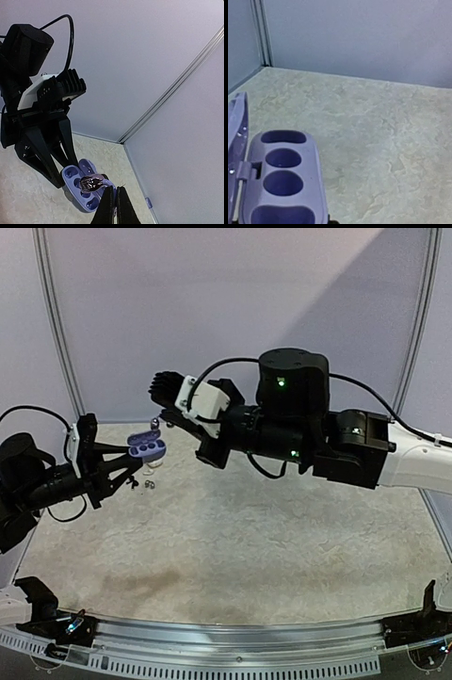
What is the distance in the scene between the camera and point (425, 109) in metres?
0.718

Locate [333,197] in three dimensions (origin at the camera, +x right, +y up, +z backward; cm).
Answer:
(-0.7, -14.6, -50.2)

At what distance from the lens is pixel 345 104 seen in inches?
29.88

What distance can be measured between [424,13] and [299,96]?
0.411 meters

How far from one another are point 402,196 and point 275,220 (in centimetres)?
44.4

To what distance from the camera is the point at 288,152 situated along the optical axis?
113 millimetres

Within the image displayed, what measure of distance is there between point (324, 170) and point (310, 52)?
1.704 feet

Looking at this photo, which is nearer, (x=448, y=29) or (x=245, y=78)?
(x=448, y=29)

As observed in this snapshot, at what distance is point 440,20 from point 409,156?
404 millimetres

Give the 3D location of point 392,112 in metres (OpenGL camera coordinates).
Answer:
(0.127, -0.001, -0.719)

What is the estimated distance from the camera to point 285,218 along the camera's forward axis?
0.088 metres

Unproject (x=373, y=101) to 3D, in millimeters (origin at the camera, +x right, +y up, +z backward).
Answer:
(85, 26, -764)

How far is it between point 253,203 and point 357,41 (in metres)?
0.849

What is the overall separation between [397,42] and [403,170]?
432 mm

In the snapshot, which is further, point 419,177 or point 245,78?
point 245,78

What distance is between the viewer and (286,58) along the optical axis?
1.025 meters

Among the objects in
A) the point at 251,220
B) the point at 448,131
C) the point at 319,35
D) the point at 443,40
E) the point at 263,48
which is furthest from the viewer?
the point at 263,48

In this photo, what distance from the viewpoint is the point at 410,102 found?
0.752 m

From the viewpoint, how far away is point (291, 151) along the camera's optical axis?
113 mm

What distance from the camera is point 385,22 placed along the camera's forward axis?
0.834 m

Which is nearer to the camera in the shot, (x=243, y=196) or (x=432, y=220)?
(x=243, y=196)

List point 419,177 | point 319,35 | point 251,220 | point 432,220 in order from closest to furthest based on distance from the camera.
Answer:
point 251,220 < point 432,220 < point 419,177 < point 319,35

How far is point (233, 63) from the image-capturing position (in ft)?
2.901
